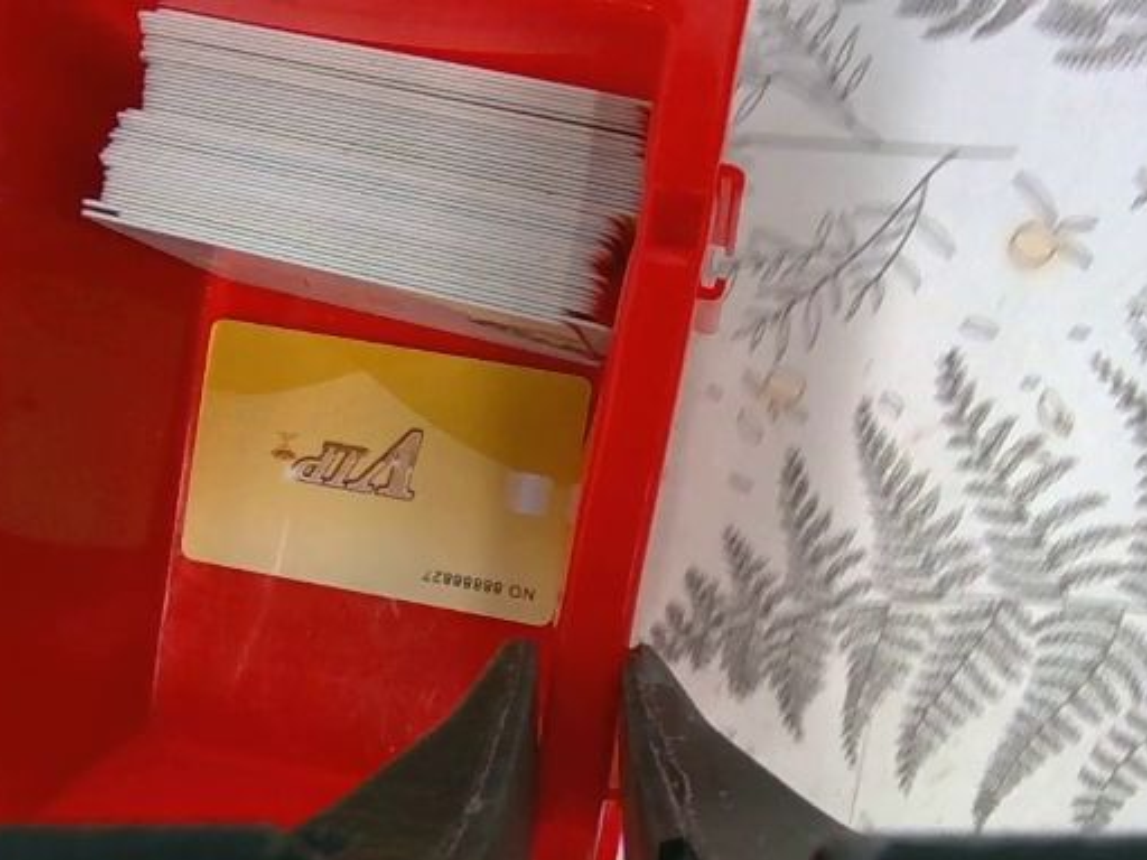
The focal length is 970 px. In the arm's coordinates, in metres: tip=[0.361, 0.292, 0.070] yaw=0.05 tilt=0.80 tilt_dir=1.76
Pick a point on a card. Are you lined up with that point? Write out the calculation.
Card: pixel (388, 457)
Spot straight below the gripper: (580, 667)
Error right in the picture ≈ -0.050 m
Error up in the picture ≈ 0.033 m
Picture right, in the arm's axes = (cos(yaw), sin(yaw)) = (cos(0.05), sin(0.05)) = (0.999, 0.050)
Picture up, in the arm's axes = (-sin(yaw), cos(yaw)) = (-0.050, 0.999)
Move = error right × picture right + error up × picture up = -0.050 × (0.999, 0.050) + 0.033 × (-0.050, 0.999) = (-0.052, 0.030) m
New position = tip + move = (0.361, 0.292) + (-0.052, 0.030) = (0.309, 0.322) m
Length of the move = √((-0.052)² + 0.030²) = 0.060 m
Lined up (within 0.02 m)? 0.060 ≥ 0.02, so no
